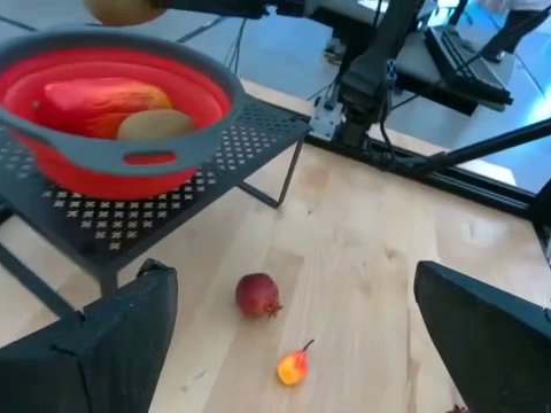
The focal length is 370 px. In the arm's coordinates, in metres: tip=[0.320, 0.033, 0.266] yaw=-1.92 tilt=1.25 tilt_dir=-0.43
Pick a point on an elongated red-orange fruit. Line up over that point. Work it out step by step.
Elongated red-orange fruit: pixel (103, 96)
Spot straight below the gripper: below the image
Error right in the image ≈ -0.130 m
Error up in the image ≈ 0.226 m
Image right, in the arm's axes = (cos(yaw), sin(yaw)) = (cos(-1.92), sin(-1.92)) = (-0.342, -0.940)
Image up, in the arm's axes = (-sin(yaw), cos(yaw)) = (0.940, -0.342)
Move = error right × image right + error up × image up = -0.130 × (-0.342, -0.940) + 0.226 × (0.940, -0.342) = (0.257, 0.045) m
Goal = tip + move = (0.320, 0.033) + (0.257, 0.045) = (0.577, 0.078) m
Length of the move = √(0.257² + 0.045²) = 0.261 m
Lined up before moving (within 0.02 m)? 0.261 ≥ 0.02, so no
